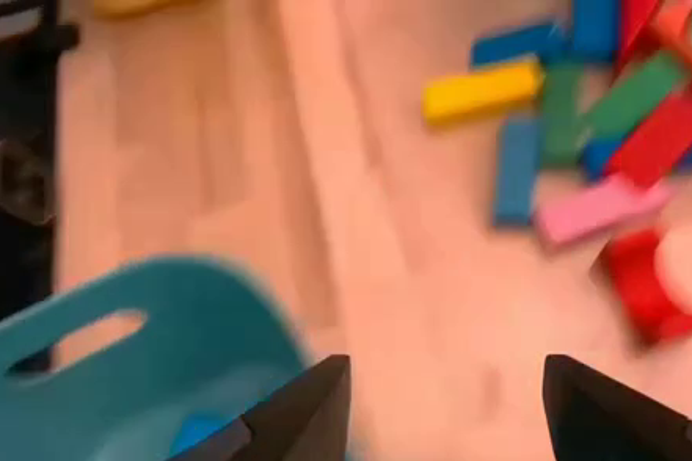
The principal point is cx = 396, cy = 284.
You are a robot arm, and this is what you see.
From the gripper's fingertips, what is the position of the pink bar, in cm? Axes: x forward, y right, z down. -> (18.8, 11.5, -6.6)
